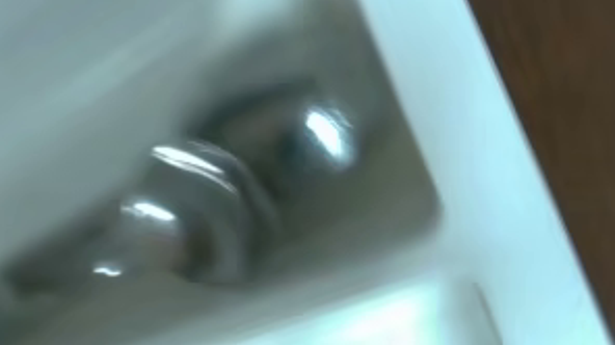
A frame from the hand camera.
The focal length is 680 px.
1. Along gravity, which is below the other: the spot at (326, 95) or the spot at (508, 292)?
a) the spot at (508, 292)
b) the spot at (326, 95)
b
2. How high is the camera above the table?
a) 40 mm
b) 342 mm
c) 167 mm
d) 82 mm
c
